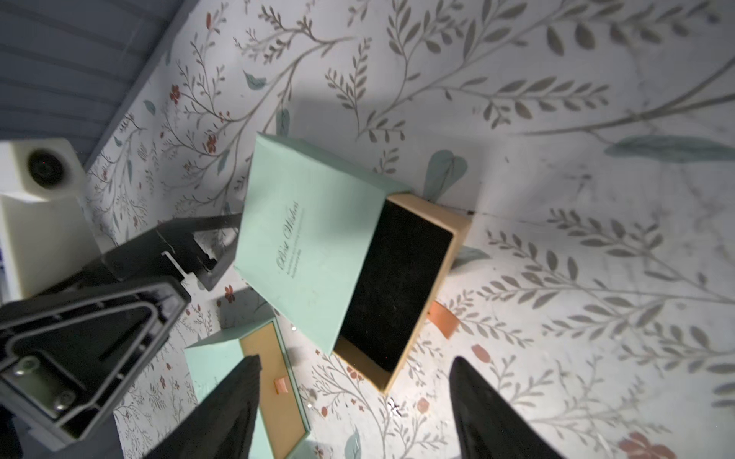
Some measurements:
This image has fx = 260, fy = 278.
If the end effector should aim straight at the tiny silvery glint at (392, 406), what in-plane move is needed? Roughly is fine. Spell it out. right by two centimetres; down by eight centimetres
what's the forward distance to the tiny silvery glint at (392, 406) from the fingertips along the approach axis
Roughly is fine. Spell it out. four centimetres
